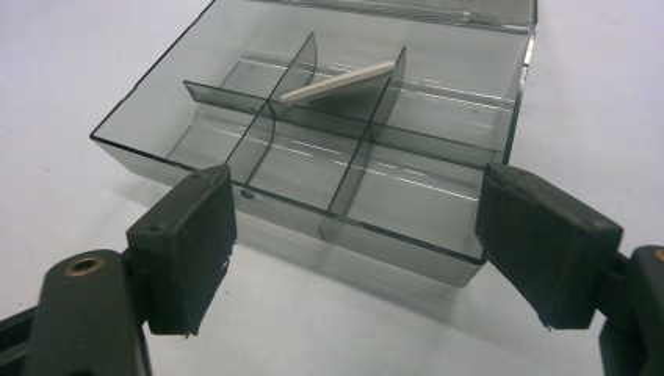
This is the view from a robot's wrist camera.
[INFO] distance from the surface at (447, 292) to the white table @ (61, 86): 30.7 cm
[INFO] the white table @ (61, 86) or the surface at (332, 146) farther away: The white table @ (61, 86)
[INFO] depth excess of the surface at (71, 101) over the surface at (469, 99): 5.5 cm
